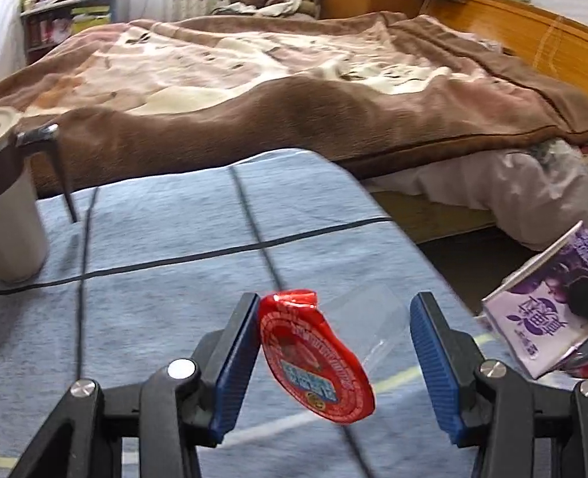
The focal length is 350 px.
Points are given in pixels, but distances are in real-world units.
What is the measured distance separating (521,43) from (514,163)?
41.07 inches

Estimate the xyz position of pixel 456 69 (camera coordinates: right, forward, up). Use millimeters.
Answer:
(589, 1080, 618)

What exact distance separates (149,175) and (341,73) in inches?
25.37

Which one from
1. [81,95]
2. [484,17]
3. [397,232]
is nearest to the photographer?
[397,232]

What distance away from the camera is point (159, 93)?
26.21 inches

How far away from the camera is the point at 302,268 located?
0.937 ft

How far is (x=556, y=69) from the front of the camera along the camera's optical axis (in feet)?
3.34

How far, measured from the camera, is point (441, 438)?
179 mm

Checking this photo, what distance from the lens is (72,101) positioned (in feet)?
1.98

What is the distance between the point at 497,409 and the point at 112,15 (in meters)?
2.42

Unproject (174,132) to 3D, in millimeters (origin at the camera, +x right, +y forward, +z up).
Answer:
(-182, 487, 154)

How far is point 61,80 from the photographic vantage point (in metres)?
0.68

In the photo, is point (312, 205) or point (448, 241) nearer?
point (312, 205)

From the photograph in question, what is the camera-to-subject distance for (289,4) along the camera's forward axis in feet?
6.44

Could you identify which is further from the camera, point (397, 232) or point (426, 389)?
point (397, 232)

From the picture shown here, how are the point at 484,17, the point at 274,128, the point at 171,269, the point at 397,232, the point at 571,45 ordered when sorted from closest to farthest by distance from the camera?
the point at 171,269, the point at 397,232, the point at 274,128, the point at 571,45, the point at 484,17

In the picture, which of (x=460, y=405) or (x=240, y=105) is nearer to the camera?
(x=460, y=405)

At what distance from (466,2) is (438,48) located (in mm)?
608

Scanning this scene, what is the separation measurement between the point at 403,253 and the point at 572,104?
1.03m

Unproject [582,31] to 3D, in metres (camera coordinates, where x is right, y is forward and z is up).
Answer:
(1.126, 0.851, 0.811)

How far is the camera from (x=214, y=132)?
49.6 centimetres

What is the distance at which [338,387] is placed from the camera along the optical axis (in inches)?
3.58

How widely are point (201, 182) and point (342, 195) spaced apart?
0.497ft
